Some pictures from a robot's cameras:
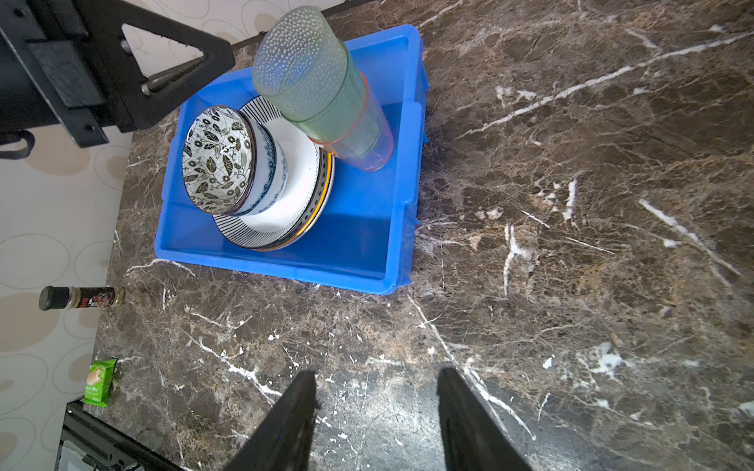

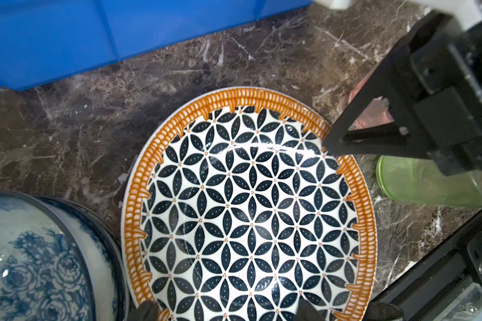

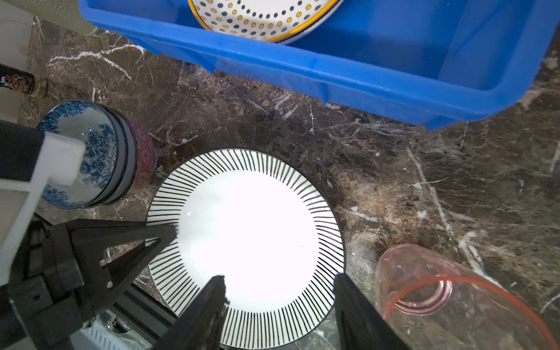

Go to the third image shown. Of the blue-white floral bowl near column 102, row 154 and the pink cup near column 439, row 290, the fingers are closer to the pink cup.
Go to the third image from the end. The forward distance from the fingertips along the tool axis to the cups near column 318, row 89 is 16.9 centimeters.
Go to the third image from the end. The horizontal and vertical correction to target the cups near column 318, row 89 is 4.2 centimeters to the left and 8.9 centimeters up.
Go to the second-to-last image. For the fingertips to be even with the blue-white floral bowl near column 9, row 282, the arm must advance 4.1 centimeters.
